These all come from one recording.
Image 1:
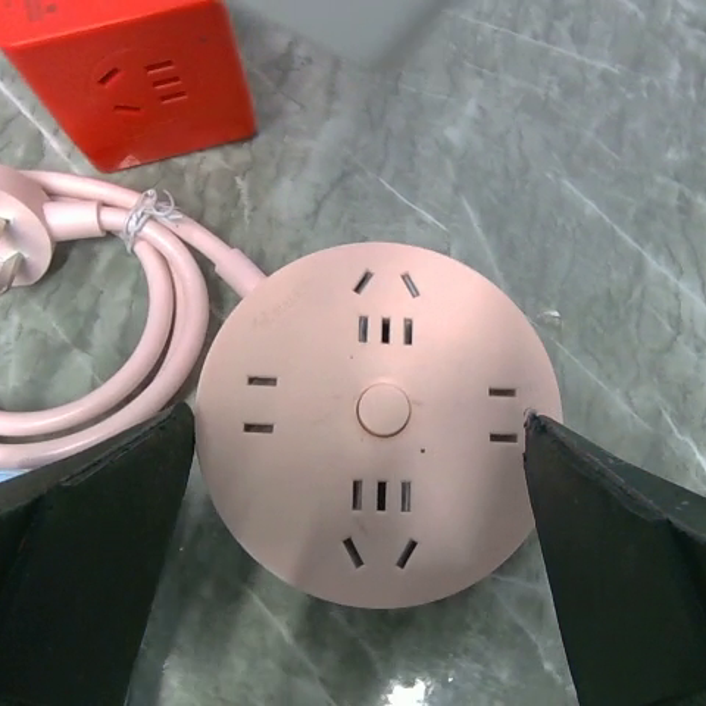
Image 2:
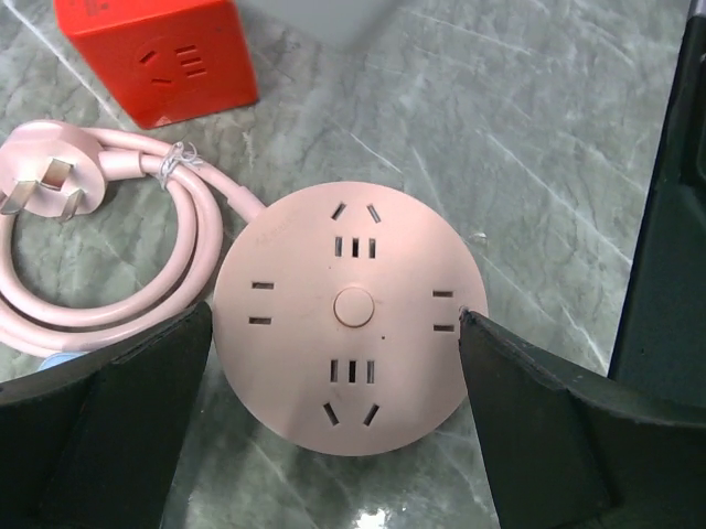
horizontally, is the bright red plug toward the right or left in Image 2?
left

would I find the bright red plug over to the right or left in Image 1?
left

